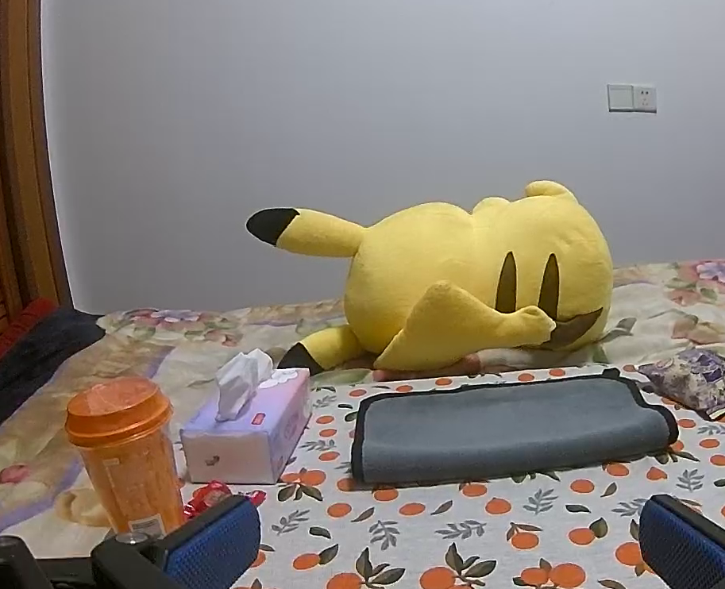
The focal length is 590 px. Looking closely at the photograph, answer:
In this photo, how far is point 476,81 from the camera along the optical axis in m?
1.748

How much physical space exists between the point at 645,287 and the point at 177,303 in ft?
4.988

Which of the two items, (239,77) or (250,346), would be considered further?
(239,77)

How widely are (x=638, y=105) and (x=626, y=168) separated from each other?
21.8 cm

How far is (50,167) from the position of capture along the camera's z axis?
1.899 meters

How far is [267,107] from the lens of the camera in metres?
1.817

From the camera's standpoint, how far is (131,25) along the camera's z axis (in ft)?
5.814

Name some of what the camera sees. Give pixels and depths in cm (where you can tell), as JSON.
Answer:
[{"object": "grey towel", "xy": [512, 425], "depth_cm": 54.1}, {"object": "orange cup", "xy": [127, 453], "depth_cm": 37.3}, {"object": "orange-print cloth", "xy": [448, 552], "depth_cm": 39.2}, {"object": "yellow plush", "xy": [471, 290]}, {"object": "tissue box", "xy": [249, 429], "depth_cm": 51.0}]

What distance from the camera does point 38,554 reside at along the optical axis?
0.434m

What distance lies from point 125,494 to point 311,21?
1690 mm

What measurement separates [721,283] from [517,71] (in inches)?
40.04

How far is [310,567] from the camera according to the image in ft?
1.295

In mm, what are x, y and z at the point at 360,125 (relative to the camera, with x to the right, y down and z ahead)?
(-18, -530, 1811)

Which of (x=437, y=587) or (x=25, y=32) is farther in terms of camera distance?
(x=25, y=32)

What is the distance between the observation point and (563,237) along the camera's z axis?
77.6 cm

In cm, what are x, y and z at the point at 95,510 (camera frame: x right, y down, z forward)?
(-26.9, 19.9, 51.1)

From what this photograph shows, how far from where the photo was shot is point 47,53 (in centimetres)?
180.9

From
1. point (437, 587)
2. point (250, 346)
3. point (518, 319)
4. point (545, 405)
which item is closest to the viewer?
point (437, 587)
